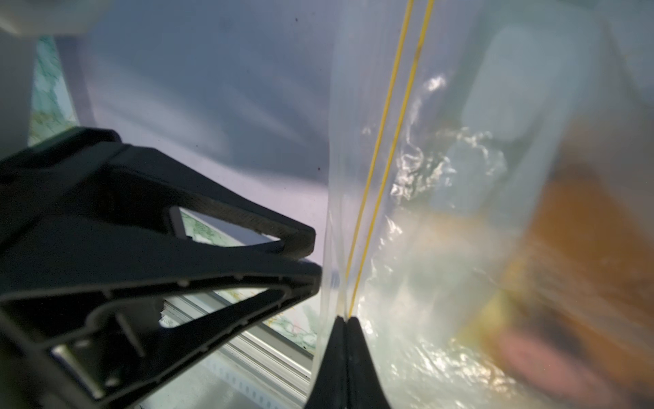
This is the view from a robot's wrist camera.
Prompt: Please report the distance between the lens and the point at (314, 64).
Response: Around 4.8 inches.

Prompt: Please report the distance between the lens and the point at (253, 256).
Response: Around 3.3 inches.

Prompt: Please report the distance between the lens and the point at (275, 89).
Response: Around 5.3 inches.

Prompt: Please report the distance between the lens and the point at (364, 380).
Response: Around 2.5 inches.

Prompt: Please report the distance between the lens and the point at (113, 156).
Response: Around 3.4 inches.

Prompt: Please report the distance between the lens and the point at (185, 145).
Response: Around 6.9 inches.

